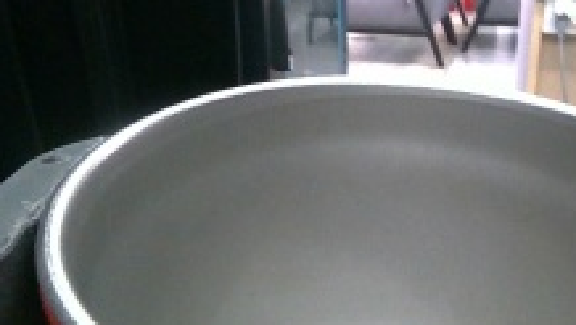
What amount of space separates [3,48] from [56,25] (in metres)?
0.15

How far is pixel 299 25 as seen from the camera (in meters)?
1.60

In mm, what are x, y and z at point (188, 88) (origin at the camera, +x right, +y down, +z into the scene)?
(-237, -181, 1401)

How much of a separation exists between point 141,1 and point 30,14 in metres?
0.24

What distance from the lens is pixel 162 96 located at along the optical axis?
1.44 meters

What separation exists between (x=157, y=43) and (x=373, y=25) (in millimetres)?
2115

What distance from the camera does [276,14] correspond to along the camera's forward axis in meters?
1.37

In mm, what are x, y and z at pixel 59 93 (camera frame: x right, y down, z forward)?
(-525, -160, 1354)

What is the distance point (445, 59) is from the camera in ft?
10.73

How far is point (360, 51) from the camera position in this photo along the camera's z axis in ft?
11.38

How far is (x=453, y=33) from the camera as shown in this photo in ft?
11.51

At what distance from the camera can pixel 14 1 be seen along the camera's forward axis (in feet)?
4.00

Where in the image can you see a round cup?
(416, 247)

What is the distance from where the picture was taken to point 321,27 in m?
1.76
